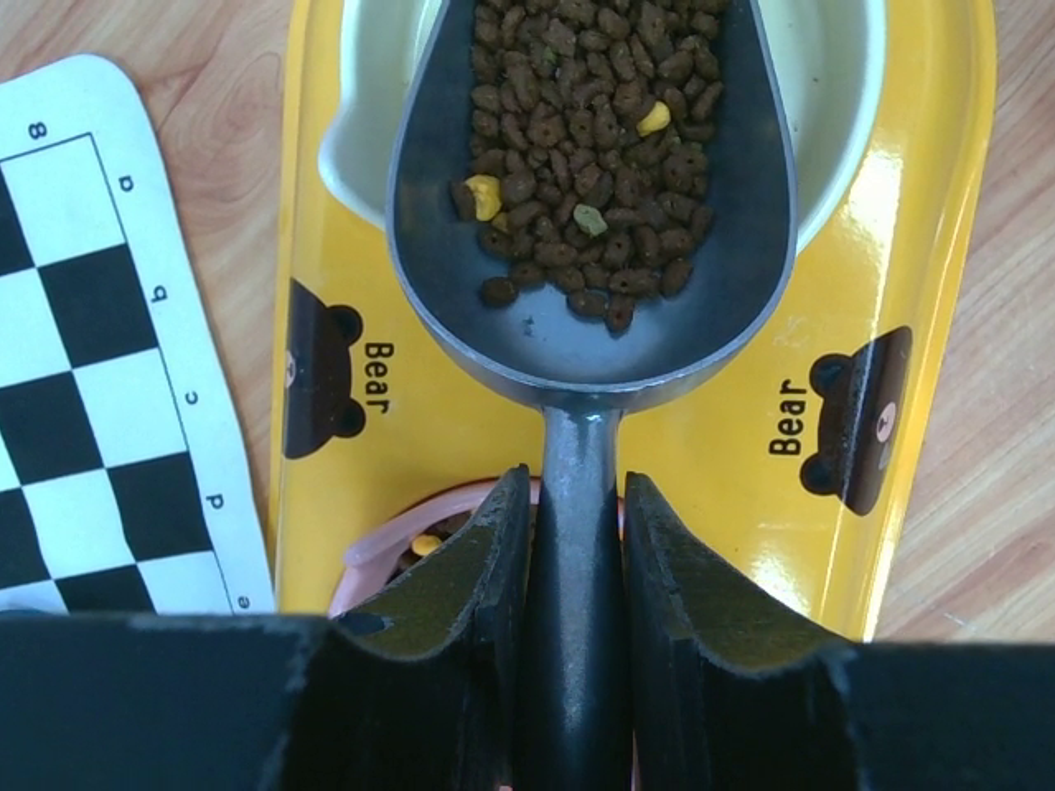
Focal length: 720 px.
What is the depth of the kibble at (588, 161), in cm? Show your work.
Real span ≈ 5.8 cm
Edges: (470, 152), (710, 171)
Apparent span = √((710 − 470)² + (171 − 152)²) = 241 px
Depth = focal length × real span / apparent span = 720 × 5.8 / 241 = 17.3 cm
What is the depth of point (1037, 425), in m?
0.219
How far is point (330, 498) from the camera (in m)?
0.205
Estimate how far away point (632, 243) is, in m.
0.172
